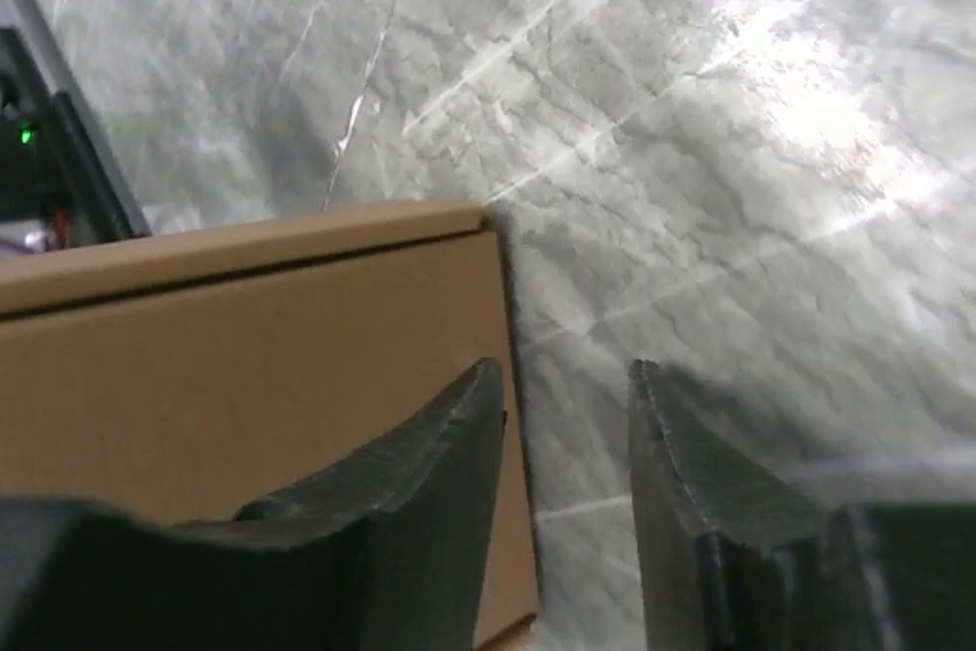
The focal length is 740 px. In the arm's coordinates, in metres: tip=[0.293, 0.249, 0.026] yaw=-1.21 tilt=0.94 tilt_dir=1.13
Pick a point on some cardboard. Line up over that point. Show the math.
Cardboard: pixel (168, 379)
Going straight down, the gripper lands at: (614, 358)
Offset right in the picture ≈ -0.031 m
Offset up in the picture ≈ 0.009 m (measured in the arm's xy plane; from this camera angle, the point appears below the landing spot)
Picture right, in the arm's axes = (cos(yaw), sin(yaw)) = (cos(-1.21), sin(-1.21)) = (0.353, -0.936)
Picture up, in the arm's axes = (-sin(yaw), cos(yaw)) = (0.936, 0.353)
Move = offset right · picture right + offset up · picture up = -0.031 · (0.353, -0.936) + 0.009 · (0.936, 0.353) = (-0.003, 0.032) m
Goal = tip + move = (0.293, 0.249) + (-0.003, 0.032) = (0.290, 0.281) m
Length of the move = √((-0.003)² + 0.032²) = 0.032 m
Lined up to begin with (within 0.02 m)? 0.032 ≥ 0.02, so no
